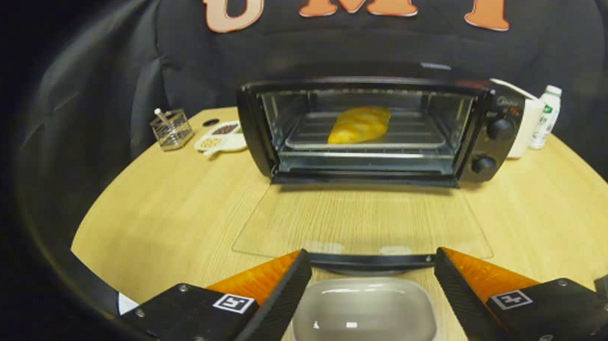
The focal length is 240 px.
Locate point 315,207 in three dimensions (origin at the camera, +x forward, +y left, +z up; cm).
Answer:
(35.5, -1.5, -6.3)

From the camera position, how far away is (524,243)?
0.704 feet

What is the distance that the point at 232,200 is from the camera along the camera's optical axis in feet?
1.286

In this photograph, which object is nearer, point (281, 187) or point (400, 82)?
point (400, 82)

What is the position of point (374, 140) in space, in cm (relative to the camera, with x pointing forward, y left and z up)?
(36.5, -10.9, 5.4)

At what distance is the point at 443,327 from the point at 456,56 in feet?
2.787

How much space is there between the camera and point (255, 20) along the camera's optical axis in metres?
0.720

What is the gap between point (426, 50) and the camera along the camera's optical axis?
0.630 meters

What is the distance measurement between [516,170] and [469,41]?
546 mm

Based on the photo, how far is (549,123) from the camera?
1.107 feet

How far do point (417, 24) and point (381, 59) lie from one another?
0.635 ft

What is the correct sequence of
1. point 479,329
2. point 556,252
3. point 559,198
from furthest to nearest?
point 559,198 → point 556,252 → point 479,329

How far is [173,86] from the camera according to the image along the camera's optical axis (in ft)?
3.246

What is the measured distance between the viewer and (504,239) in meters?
0.233

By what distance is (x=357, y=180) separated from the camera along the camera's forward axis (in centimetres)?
36.6

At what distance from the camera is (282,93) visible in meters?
0.293

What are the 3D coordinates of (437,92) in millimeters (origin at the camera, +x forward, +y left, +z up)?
(243, -153, 109)

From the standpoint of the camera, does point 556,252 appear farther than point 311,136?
No

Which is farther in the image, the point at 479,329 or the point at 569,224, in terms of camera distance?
the point at 569,224

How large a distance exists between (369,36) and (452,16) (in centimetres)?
29.4

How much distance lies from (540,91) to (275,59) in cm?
102.4

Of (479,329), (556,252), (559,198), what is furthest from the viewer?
(559,198)

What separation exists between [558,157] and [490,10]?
596 millimetres
